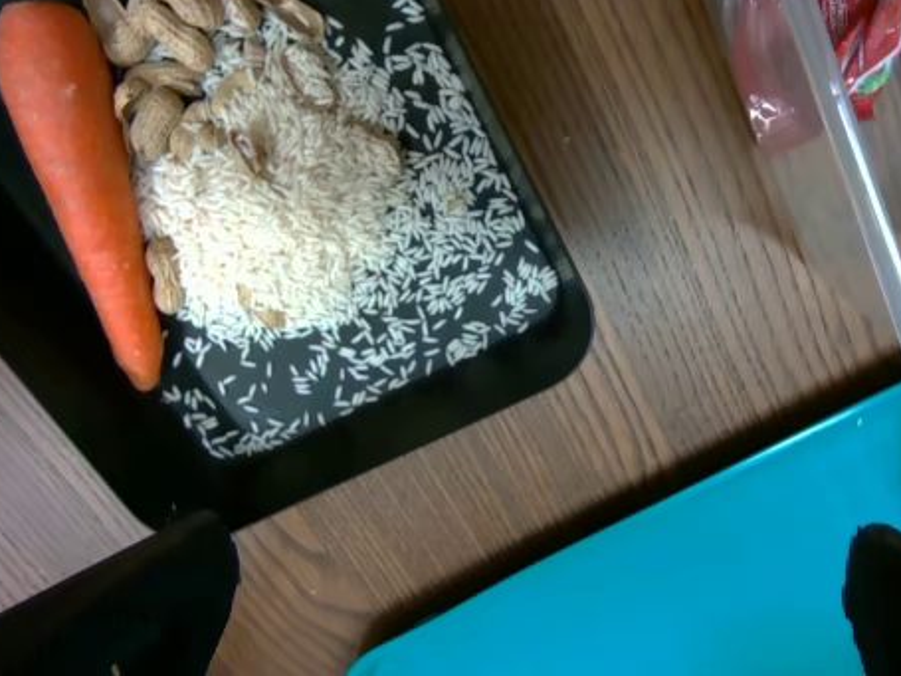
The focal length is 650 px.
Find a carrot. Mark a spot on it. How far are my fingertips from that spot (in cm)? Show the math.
Where the fingertips would meet: at (537, 548), depth ≈ 9.5 cm
Carrot: at (50, 58), depth ≈ 19.7 cm
Forward = object depth - fingertip depth = 19.7 - 9.5 = 10.2 cm
Right of the fingertips ≈ -15.2 cm
Down from the fingertips ≈ -11.5 cm
Distance = √(forward² + right² + down²) = √(10.2² + (-15.2)² + (-11.5)²) = 21.6 cm
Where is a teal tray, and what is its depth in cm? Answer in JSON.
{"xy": [696, 593], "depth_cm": 30.5}
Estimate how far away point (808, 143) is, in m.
0.237
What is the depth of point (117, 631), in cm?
7.0
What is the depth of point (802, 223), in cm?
25.2
